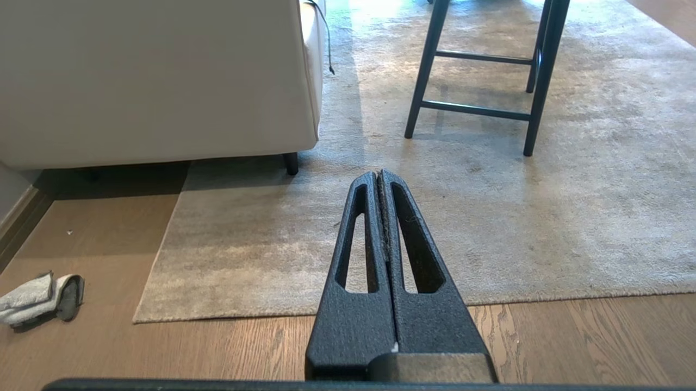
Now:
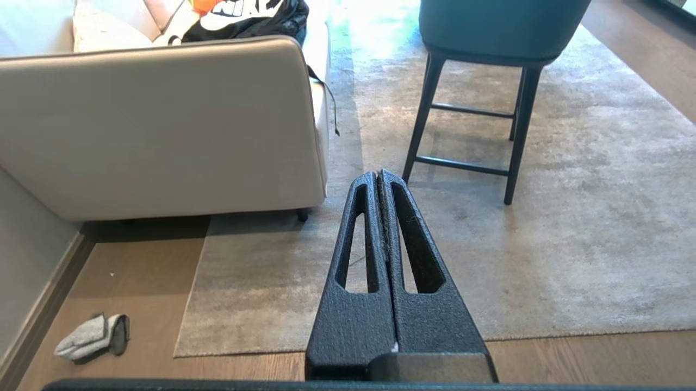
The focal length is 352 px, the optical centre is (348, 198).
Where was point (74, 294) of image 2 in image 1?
[23, 254]
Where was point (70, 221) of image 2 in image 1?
[19, 170]
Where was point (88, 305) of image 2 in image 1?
[38, 266]
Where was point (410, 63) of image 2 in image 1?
[414, 21]
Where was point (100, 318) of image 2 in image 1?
[46, 277]
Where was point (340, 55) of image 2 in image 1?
[337, 14]
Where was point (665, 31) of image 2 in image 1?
out of view
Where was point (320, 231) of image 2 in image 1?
[312, 184]
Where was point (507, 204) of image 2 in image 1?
[527, 156]
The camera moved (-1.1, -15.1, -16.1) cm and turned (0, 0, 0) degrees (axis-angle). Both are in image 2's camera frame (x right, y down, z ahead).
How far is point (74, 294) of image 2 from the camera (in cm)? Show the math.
Match in image 1: (23, 254)
Lens distortion: small
Corrected for the turn = (23, 254) rotated by (0, 0, 0) degrees = (23, 254)
Disparity in x = 23 − 74 = -51 px
Pixels from centre = 23 − 348 = -325 px
Depth = (focal length × move right − pixels from centre × move ahead) ÷ disparity = (352 × (-1.1) − (-325) × (-16.1)) ÷ (-51) = (-387.2 − 5232.5) ÷ (-51) = -5619.7 ÷ (-51) = 110.2 cm
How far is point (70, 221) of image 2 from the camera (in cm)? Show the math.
Match in image 1: (19, 170)
Lens distortion: small
Corrected for the turn = (19, 170) rotated by (0, 0, 0) degrees = (19, 170)
Disparity in x = 19 − 70 = -51 px
Pixels from centre = 19 − 348 = -329 px
Depth = (focal length × move right − pixels from centre × move ahead) ÷ disparity = (352 × (-1.1) − (-329) × (-16.1)) ÷ (-51) = (-387.2 − 5296.9) ÷ (-51) = -5684.1 ÷ (-51) = 111.5 cm
